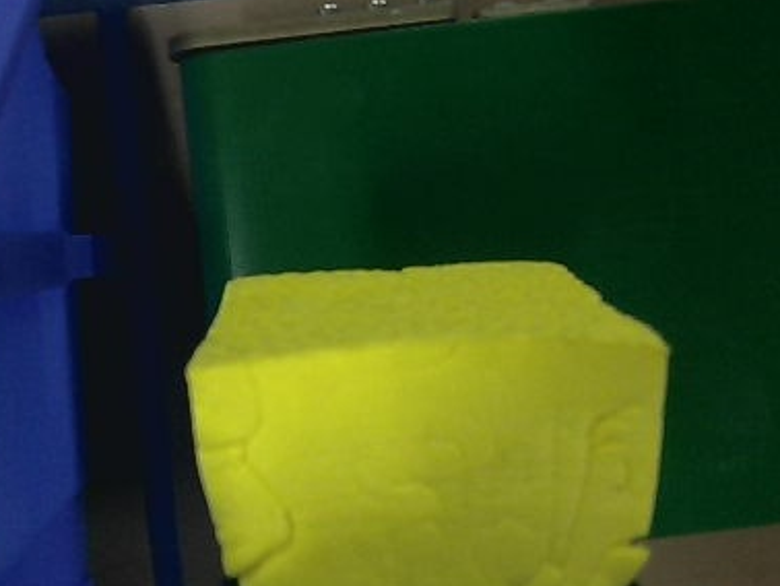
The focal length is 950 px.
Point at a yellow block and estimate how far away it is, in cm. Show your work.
Pixel: (430, 442)
Endpoints: (207, 494), (653, 494)
Size in the image = 653 - 207 = 446 px
Physical size ≈ 5.7 cm
Depth = focal length · physical size / size in the image = 950 · 5.7 / 446 = 12.1 cm
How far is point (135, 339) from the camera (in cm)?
33.5
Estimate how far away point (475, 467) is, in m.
0.121
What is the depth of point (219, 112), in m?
0.266
